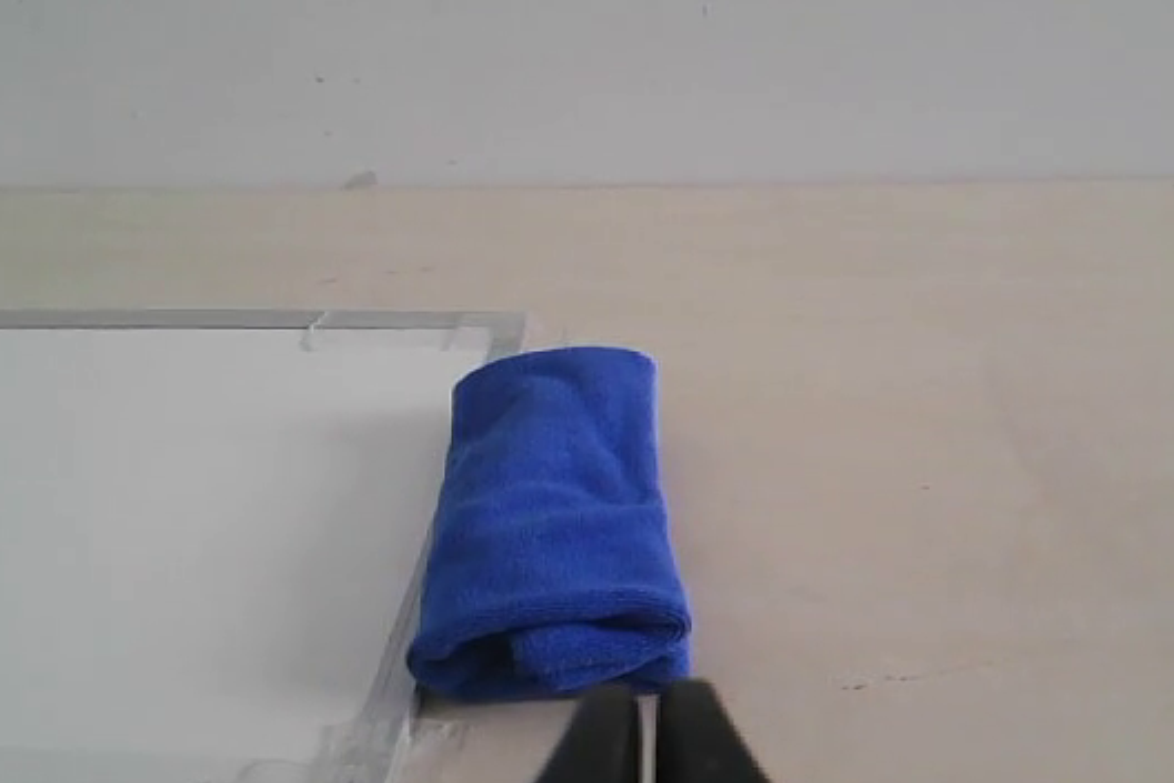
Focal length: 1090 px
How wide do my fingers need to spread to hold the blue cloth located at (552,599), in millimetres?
78 mm
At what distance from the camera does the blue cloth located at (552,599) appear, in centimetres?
32.8 cm
